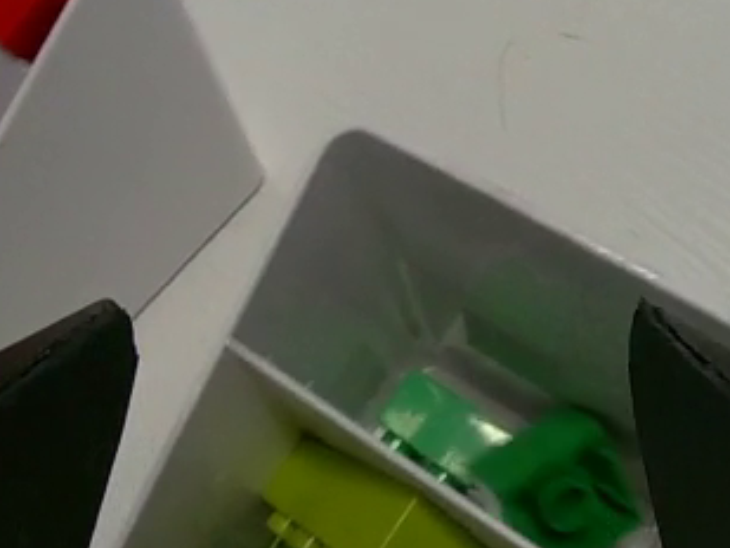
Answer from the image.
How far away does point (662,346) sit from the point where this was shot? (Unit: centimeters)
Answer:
13.0 cm
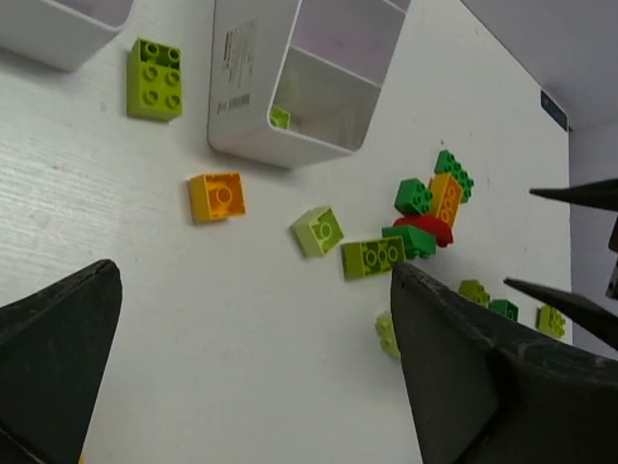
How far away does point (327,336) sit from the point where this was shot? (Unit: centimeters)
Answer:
43.4 cm
